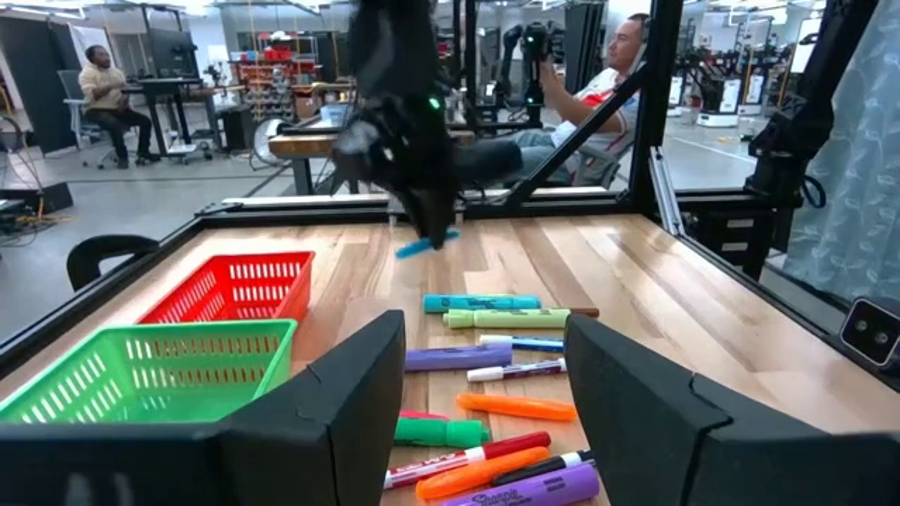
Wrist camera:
planar fingertip move to the marker near column 404, row 475:
4.1 cm to the left, then 16.7 cm down
end effector line-up move for the green basket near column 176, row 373:
22.9 cm to the left, then 15.2 cm down
forward gap from the jaw tips along the approach axis to the green basket:
20.7 cm
